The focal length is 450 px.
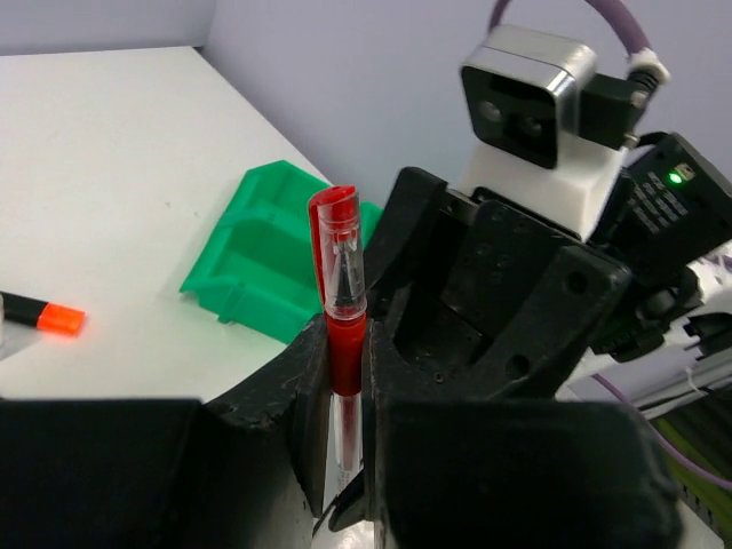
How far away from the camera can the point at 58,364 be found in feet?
1.350

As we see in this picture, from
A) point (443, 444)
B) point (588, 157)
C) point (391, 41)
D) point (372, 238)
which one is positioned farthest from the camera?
point (391, 41)

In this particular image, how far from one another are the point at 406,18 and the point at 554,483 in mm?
745

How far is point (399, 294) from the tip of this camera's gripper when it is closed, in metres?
0.050

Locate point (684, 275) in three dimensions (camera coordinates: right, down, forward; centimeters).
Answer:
(19.0, -0.2, 26.5)

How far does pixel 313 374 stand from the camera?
97 millimetres

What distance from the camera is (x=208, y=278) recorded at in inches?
19.04

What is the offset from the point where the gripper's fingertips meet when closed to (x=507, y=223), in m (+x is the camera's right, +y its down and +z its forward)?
(0.060, -0.038, 0.023)

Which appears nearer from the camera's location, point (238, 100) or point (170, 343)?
point (170, 343)

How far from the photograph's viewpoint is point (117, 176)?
0.566m

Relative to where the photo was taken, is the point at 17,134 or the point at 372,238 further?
the point at 17,134

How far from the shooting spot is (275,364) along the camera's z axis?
3.98 inches

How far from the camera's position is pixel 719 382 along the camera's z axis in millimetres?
643

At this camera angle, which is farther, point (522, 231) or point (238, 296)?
point (238, 296)

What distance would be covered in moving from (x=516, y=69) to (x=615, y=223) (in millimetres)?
104

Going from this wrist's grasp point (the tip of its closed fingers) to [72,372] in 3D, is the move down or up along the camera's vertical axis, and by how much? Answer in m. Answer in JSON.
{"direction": "down", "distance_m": 0.071}

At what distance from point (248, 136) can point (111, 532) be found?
2.579 feet

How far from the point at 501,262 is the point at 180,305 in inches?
16.83

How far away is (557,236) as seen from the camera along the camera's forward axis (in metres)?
0.161

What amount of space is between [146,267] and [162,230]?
0.061 meters

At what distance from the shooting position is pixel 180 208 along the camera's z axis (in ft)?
1.934

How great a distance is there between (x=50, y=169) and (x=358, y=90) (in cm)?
46.0

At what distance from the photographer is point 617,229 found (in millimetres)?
213

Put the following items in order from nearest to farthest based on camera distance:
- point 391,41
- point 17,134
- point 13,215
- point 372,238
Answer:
point 372,238 → point 13,215 → point 17,134 → point 391,41

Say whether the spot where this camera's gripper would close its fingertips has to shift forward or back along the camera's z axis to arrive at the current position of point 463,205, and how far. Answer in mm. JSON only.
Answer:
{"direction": "forward", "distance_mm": 41}

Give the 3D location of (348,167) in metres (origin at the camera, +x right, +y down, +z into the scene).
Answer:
(-0.032, -0.202, 0.817)

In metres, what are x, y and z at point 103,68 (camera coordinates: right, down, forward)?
(-0.395, -0.317, 0.667)
